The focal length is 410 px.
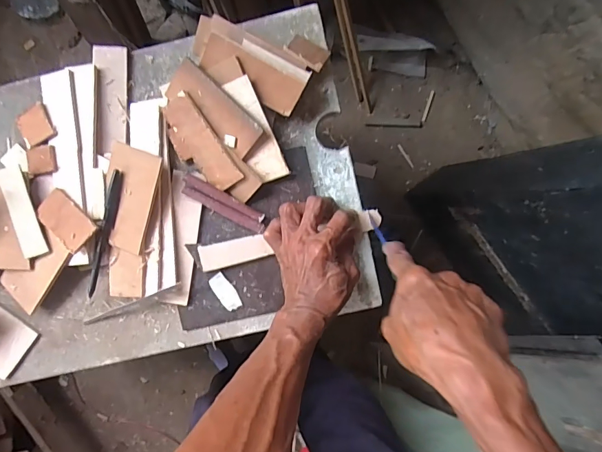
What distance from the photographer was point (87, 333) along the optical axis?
1.582 ft

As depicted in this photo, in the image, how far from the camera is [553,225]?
539 mm

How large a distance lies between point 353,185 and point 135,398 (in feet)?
3.048

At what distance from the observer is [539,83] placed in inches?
34.62

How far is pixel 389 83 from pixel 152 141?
71.4 cm

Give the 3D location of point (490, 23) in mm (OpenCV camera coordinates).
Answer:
(383, -411, 865)

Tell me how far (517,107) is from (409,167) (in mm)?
255

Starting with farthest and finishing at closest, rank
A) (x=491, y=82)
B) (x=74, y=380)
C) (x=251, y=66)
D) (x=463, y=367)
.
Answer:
1. (x=74, y=380)
2. (x=491, y=82)
3. (x=251, y=66)
4. (x=463, y=367)

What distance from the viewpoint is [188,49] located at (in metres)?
0.454

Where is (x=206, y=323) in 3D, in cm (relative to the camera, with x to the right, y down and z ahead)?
(-11.3, 11.6, 48.1)

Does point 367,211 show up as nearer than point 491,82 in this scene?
Yes

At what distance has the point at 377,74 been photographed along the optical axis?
99.6 cm

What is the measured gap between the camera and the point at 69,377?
106.3cm

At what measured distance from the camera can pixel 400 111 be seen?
3.317ft

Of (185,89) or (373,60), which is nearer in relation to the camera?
(185,89)

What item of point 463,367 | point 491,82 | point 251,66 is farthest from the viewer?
point 491,82

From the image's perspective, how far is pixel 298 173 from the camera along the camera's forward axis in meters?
0.468

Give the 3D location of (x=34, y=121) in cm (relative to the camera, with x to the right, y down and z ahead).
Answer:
(-30.5, -11.9, 44.8)

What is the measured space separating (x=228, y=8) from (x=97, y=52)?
1.596 feet

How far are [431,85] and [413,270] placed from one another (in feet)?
2.572

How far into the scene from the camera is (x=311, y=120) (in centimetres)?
46.8

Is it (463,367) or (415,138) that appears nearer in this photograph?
(463,367)

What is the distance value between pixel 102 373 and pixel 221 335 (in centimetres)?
76.1
